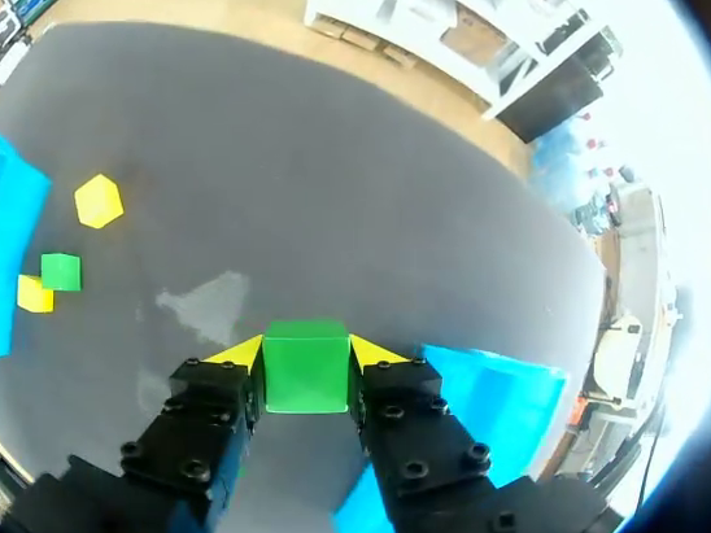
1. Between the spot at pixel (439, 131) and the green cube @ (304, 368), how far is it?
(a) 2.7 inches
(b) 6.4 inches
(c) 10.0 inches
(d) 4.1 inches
c
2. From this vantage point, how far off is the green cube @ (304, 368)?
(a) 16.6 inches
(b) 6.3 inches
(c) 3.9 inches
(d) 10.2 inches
c
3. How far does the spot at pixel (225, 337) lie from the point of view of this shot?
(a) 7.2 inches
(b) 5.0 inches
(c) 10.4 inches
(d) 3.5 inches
a
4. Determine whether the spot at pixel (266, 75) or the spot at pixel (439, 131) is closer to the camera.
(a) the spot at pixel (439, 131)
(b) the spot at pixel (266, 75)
b
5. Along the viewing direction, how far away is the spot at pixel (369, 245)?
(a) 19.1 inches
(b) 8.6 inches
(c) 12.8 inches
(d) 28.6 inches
b
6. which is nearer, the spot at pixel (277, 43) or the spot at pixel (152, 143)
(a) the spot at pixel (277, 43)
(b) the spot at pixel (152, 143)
b
